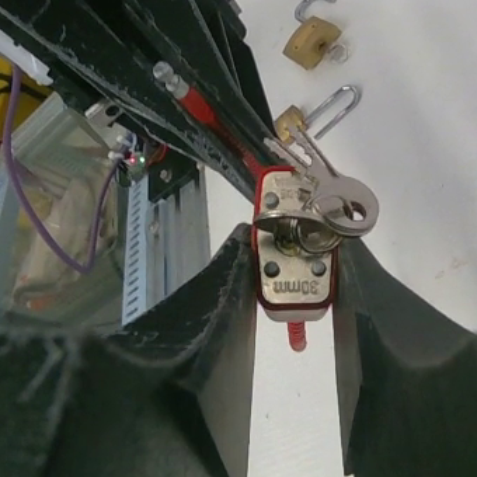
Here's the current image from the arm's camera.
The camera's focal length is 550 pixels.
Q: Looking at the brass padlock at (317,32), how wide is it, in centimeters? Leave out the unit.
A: 4.6
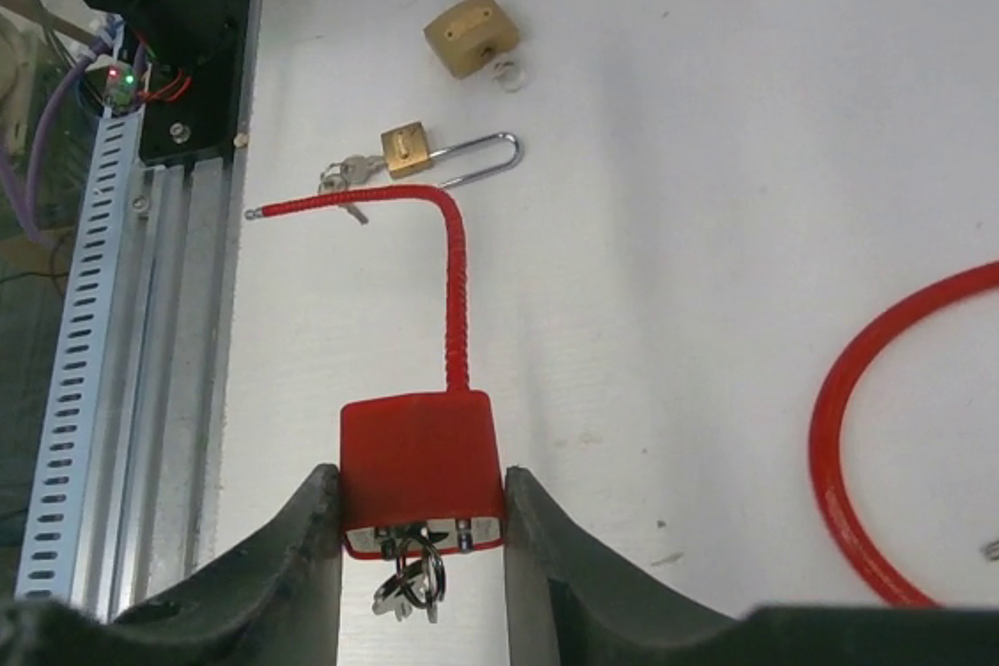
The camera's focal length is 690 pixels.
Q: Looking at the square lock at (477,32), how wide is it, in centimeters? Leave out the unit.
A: 4.7
